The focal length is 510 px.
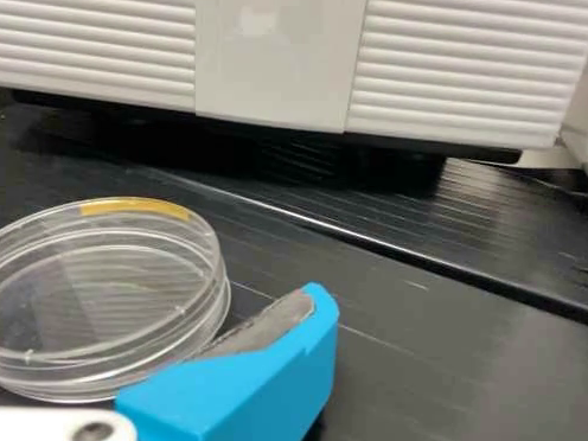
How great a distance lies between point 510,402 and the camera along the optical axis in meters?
0.18

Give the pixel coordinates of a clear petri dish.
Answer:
(89, 298)

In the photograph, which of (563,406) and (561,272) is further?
(561,272)

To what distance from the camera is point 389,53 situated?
271 millimetres

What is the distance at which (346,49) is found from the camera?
0.883ft

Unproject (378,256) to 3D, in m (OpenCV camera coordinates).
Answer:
(0.042, 0.018, 0.252)

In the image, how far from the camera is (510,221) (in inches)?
11.94

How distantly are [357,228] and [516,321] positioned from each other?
0.299 feet

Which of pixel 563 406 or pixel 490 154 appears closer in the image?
pixel 563 406

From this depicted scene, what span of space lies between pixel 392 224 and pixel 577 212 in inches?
4.97

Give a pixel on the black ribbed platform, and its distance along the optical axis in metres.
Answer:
[470, 375], 0.191 metres

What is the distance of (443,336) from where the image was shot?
8.20 inches

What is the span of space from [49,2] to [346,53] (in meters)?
0.15

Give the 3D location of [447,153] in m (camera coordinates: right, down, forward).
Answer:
(0.090, -0.039, 0.305)

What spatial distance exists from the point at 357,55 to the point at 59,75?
158 mm

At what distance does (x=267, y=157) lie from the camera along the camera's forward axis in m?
0.34

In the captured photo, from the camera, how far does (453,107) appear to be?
11.20 inches

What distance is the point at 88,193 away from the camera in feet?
0.90

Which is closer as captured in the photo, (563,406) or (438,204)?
(563,406)
